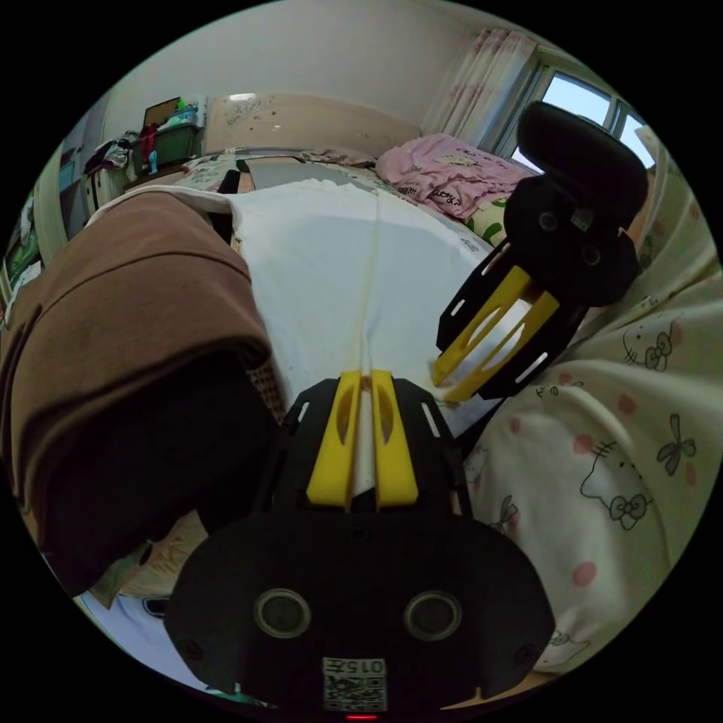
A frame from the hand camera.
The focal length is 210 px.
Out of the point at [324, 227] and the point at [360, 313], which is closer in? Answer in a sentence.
Looking at the point at [324, 227] and the point at [360, 313], the camera sits closer to the point at [360, 313].
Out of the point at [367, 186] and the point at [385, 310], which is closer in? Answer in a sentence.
Looking at the point at [367, 186] and the point at [385, 310], the camera sits closer to the point at [385, 310].
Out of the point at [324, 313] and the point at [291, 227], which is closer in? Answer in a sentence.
Looking at the point at [324, 313] and the point at [291, 227], the camera sits closer to the point at [324, 313].
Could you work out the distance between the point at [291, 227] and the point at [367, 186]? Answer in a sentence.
The direct distance between the point at [291, 227] and the point at [367, 186] works out to 89.5 cm.
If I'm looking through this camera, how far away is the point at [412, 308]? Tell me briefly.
The point at [412, 308] sits 31.7 cm from the camera.
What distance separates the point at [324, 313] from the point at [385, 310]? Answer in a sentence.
The distance from the point at [324, 313] to the point at [385, 310] is 8.9 cm.
